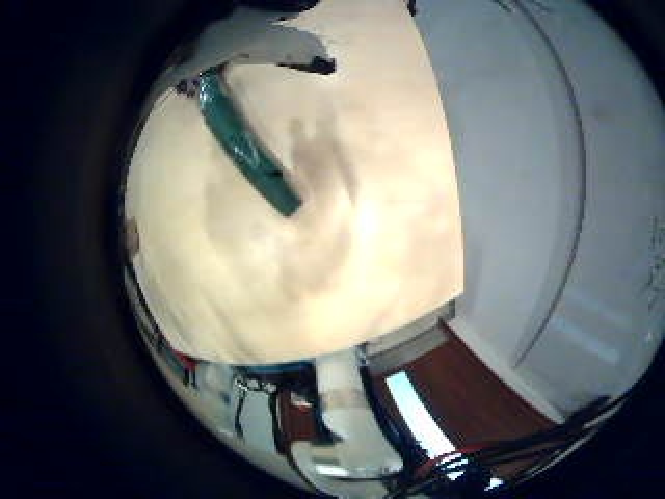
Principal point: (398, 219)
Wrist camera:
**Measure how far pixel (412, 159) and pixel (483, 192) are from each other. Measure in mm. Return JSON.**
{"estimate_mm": 613}

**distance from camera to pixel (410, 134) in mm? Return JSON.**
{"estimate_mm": 222}

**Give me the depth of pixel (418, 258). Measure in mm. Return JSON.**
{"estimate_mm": 273}

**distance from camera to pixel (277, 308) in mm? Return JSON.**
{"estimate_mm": 188}

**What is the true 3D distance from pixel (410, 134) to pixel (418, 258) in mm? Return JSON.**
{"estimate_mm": 210}

